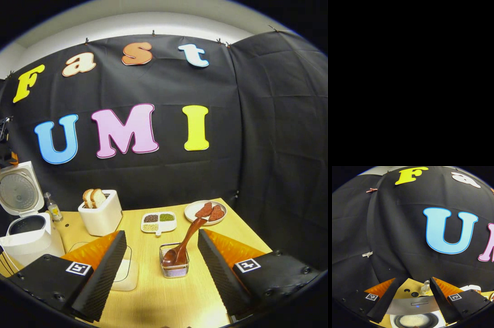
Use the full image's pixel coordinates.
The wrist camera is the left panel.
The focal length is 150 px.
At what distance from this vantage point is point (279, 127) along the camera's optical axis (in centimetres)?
63.8

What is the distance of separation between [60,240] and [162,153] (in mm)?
726

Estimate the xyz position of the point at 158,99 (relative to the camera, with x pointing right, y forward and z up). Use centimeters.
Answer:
(-3.3, 77.9, 42.7)

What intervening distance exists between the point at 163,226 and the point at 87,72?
3.487 ft

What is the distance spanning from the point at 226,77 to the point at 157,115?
68.8 centimetres

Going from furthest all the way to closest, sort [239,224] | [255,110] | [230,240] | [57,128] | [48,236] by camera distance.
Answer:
[255,110]
[57,128]
[239,224]
[48,236]
[230,240]

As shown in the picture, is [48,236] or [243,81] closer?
[48,236]

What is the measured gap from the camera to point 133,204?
0.859 metres

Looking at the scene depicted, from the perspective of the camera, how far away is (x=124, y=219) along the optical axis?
0.656 meters

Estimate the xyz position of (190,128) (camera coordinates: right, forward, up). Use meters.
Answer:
(0.163, 0.841, 0.242)

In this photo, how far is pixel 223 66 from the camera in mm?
848

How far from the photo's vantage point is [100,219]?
49.8 cm

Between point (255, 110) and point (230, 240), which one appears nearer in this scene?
point (230, 240)

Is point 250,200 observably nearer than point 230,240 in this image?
No

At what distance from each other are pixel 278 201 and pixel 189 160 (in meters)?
0.641

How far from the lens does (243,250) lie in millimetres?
81

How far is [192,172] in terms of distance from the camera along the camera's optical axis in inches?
34.68

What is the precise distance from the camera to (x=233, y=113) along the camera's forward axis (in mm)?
891

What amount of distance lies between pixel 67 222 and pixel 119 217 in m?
0.321

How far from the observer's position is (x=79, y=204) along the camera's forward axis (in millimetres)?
803

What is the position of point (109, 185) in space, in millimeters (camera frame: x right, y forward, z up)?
(-327, 820, -149)

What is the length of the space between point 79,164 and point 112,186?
0.256m

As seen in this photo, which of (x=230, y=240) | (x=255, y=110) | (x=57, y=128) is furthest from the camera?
(x=255, y=110)
